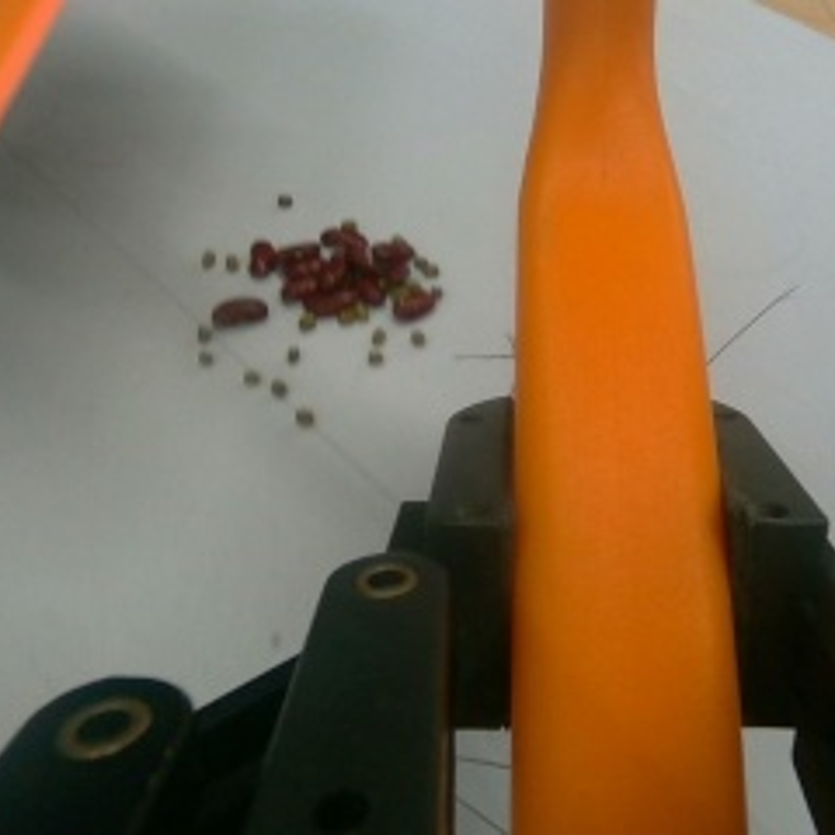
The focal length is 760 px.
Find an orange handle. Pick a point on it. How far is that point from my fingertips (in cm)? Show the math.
Where the fingertips would meet: pixel (583, 461), depth ≈ 11.2 cm
Orange handle: pixel (624, 704), depth ≈ 7.2 cm
Forward = object depth − fingertip depth = 7.2 − 11.2 = -4.0 cm
Right of the fingertips ≈ 0.1 cm
Down from the fingertips ≈ 2.1 cm
Total distance = √(forward² + right² + down²) = √((-4.0)² + 0.1² + 2.1²) = 4.5 cm
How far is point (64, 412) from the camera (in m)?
0.225
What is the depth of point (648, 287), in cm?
9.7
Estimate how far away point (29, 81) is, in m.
0.308
